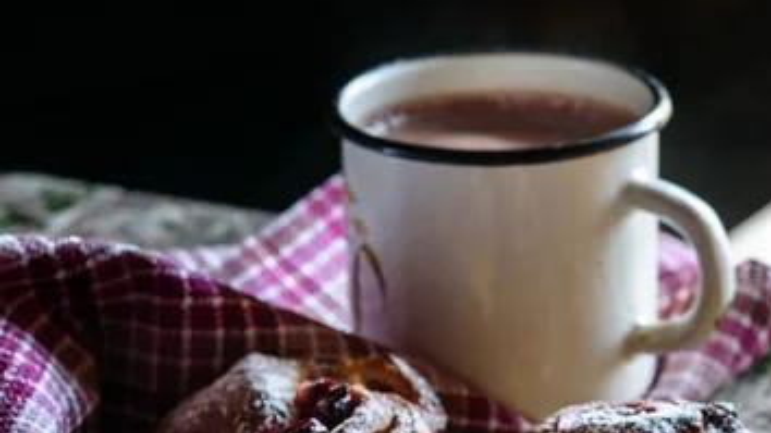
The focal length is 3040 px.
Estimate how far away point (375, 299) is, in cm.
77.3
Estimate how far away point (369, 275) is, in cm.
77.2
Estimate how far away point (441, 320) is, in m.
0.762
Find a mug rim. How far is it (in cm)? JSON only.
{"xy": [510, 155], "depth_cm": 73.4}
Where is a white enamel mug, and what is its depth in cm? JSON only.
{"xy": [523, 236], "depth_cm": 74.4}
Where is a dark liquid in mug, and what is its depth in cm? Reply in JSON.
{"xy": [497, 120], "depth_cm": 78.8}
